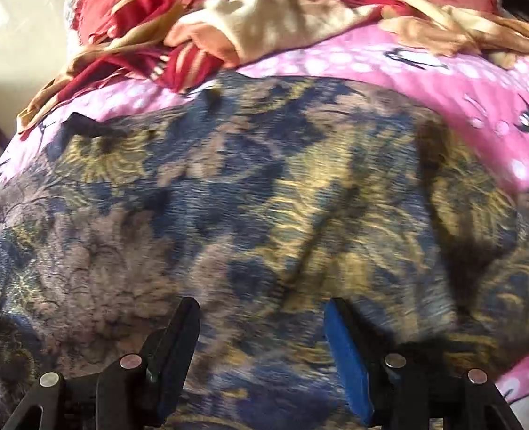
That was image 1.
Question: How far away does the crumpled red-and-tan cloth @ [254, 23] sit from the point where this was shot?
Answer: 8.5 inches

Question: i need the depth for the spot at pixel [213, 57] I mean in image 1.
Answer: 8.8 inches

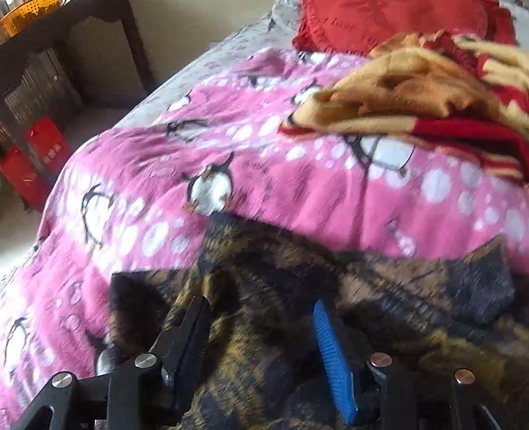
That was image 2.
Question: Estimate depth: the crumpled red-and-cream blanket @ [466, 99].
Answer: 5.4 inches

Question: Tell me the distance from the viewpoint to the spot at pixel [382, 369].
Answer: 2.7 inches

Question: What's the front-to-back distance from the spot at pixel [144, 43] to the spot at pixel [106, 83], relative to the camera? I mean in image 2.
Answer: 12.2 inches

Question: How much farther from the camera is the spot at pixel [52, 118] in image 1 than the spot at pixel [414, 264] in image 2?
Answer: 5.3 inches

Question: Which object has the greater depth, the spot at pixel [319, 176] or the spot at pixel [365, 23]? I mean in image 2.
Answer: The spot at pixel [365, 23]

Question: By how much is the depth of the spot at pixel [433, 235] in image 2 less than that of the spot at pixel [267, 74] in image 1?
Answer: 2.8 inches

